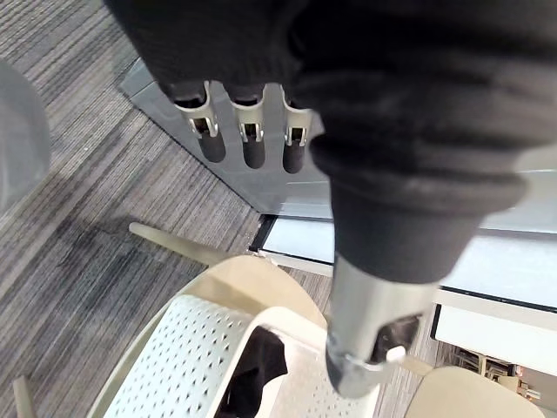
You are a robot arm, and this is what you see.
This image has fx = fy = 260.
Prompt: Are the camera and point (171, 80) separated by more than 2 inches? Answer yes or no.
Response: Yes.

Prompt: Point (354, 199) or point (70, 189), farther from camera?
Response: The more distant is point (70, 189).

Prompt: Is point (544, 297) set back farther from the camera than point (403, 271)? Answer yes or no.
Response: Yes.

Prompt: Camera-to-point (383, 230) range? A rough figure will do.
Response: Roughly 3 inches.

